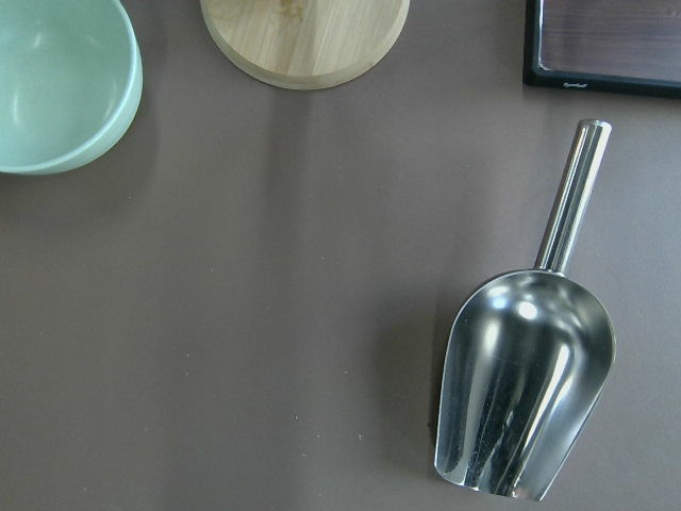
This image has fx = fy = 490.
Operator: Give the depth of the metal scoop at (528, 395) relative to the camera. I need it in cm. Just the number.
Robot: 30.4
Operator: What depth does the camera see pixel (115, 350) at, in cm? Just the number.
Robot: 32.7
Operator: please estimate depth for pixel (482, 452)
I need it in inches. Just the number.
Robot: 12.1
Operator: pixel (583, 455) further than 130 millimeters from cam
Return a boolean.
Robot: True
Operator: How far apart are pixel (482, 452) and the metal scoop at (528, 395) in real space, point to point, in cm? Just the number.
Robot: 4.6
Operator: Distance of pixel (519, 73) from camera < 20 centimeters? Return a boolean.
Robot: False
